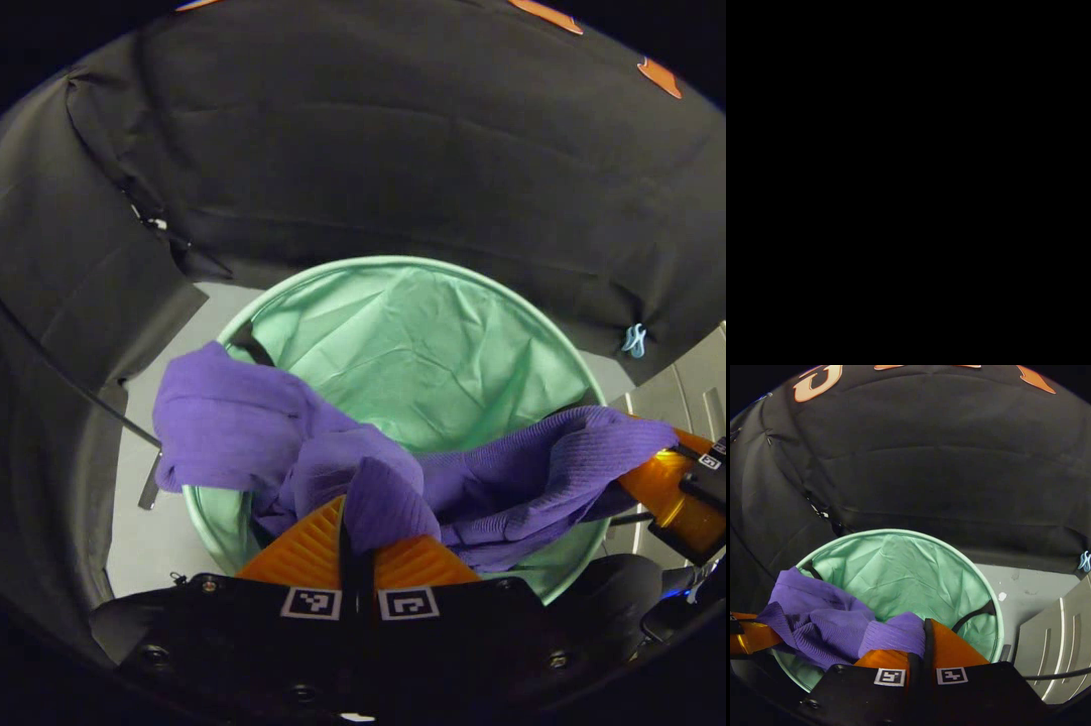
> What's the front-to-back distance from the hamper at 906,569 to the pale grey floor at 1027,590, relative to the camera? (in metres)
0.383
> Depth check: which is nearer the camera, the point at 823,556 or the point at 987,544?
point at 823,556
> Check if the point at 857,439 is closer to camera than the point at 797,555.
yes
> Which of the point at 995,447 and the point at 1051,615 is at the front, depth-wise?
point at 1051,615
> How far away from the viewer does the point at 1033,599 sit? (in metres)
0.730
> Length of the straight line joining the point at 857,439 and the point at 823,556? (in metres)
0.507
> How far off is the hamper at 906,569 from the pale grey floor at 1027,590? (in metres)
0.822
